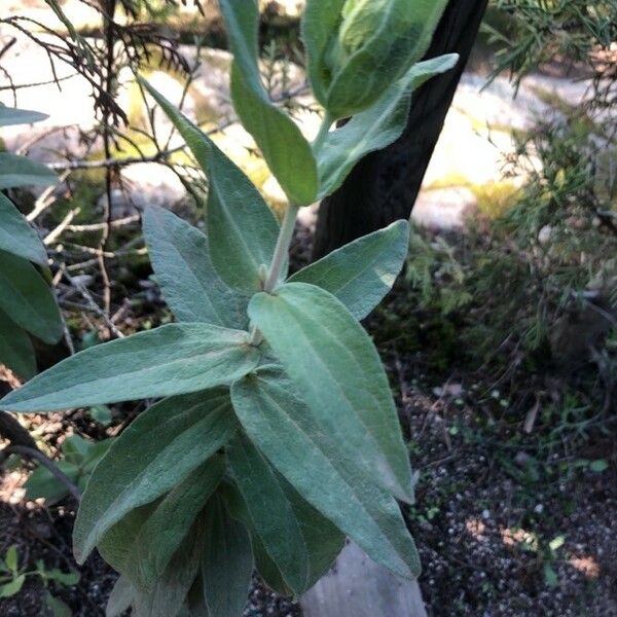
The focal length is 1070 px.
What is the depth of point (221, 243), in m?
0.367
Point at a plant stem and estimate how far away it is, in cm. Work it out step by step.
Location: (278, 260)
Opposite edges: (253, 345), (294, 204)
Apparent span = sqrt((294 - 253)**2 + (345 - 204)**2) = 147 px
Physical span ~ 5.1 cm
Depth = focal length * physical span / apparent span = 1070 * 5.1 / 147 = 37.1 cm
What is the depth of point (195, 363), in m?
0.382
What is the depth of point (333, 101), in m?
0.326
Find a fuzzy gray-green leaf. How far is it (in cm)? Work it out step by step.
Location: (337, 377)
Opposite edges: (280, 287), (411, 499)
Apparent span = sqrt((411 - 280)**2 + (499 - 287)**2) = 249 px
Physical span ~ 7.6 cm
Depth = focal length * physical span / apparent span = 1070 * 7.6 / 249 = 32.7 cm
